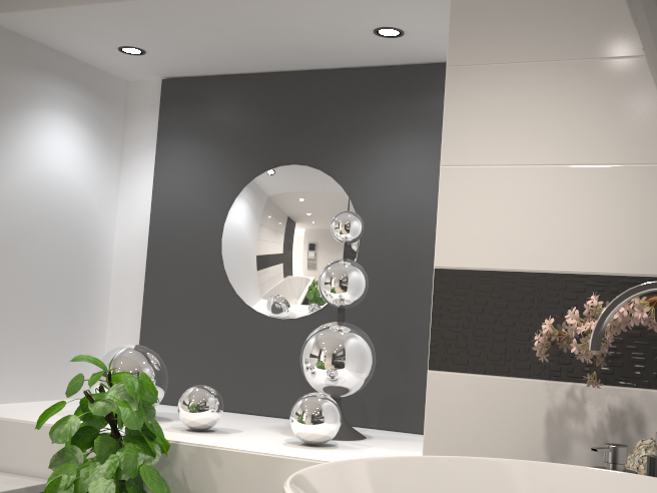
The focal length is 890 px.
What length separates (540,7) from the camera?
2.36 meters

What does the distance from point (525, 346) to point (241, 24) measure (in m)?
1.55

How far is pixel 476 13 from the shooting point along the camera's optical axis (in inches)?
96.0

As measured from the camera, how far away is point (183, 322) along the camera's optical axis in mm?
3730

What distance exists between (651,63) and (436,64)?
2.33 metres

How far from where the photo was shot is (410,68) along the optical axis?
3.41 metres

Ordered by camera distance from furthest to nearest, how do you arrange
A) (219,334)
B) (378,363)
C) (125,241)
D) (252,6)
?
(125,241), (219,334), (378,363), (252,6)

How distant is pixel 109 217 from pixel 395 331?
1.42m

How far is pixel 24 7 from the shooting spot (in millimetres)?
3171

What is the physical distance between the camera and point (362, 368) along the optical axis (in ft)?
9.74

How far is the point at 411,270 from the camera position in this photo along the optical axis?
10.9 ft

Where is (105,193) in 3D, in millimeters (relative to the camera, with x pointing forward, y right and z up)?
(3904, -962, 227)

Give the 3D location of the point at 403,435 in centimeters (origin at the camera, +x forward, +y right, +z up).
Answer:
(318, 27, -68)

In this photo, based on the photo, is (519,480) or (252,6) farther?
(252,6)

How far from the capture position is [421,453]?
275 centimetres

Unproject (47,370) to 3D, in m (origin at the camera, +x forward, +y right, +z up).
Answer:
(3.62, -1.12, -0.50)

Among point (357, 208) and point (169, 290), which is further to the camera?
point (169, 290)

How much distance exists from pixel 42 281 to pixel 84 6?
1122mm

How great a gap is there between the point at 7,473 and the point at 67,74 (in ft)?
5.29

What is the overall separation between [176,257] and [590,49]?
2.07m

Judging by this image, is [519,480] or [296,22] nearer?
[519,480]

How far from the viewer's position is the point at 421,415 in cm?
324

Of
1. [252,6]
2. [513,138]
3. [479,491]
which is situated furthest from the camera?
[252,6]
